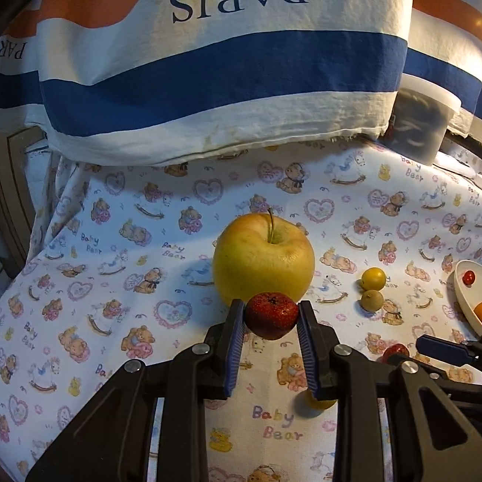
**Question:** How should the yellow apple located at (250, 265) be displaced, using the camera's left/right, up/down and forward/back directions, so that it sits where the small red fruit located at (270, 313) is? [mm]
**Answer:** right: 14 / down: 19 / back: 55

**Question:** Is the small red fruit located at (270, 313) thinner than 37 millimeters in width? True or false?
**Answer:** True

